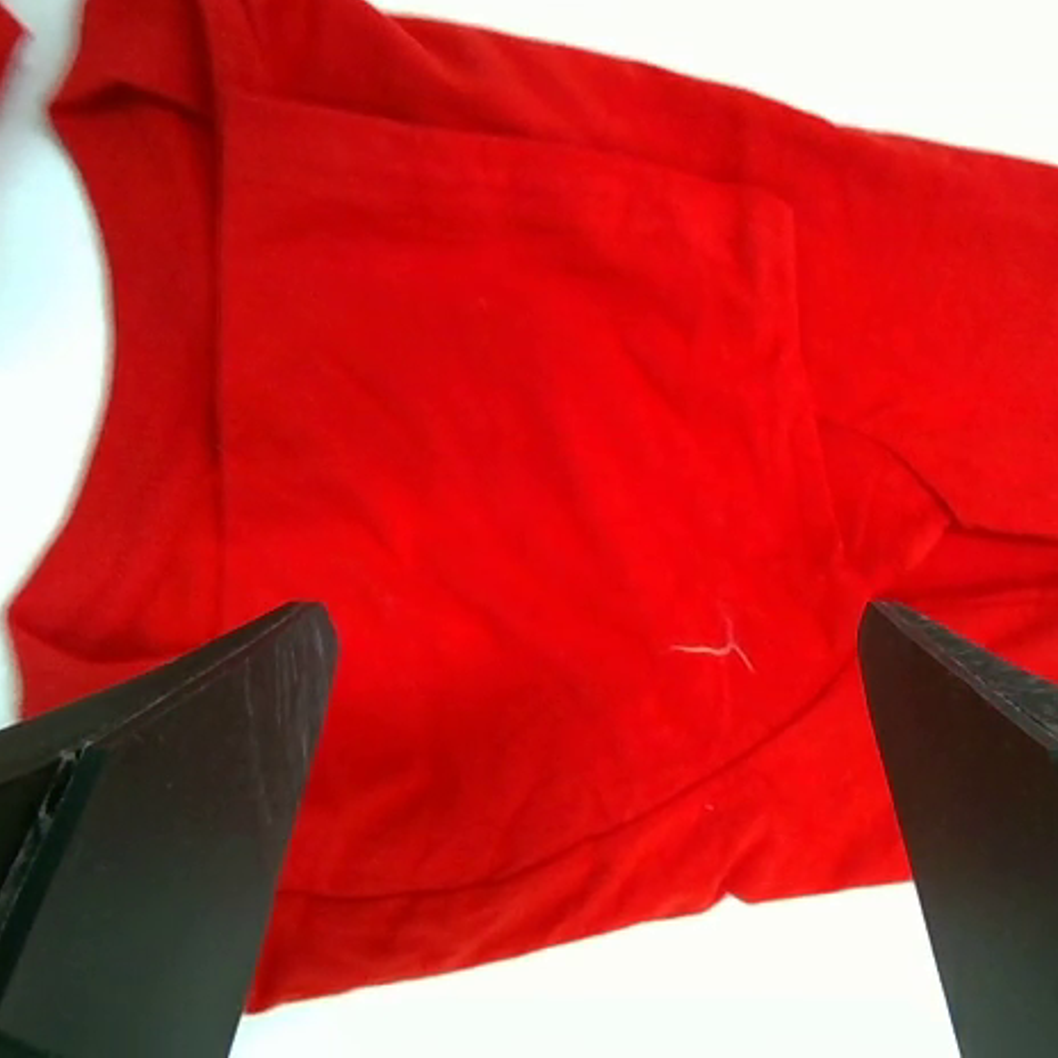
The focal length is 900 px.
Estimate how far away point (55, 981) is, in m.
0.079
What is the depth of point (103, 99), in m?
0.223
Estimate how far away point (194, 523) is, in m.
0.231
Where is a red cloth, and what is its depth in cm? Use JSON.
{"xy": [582, 368], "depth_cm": 25.6}
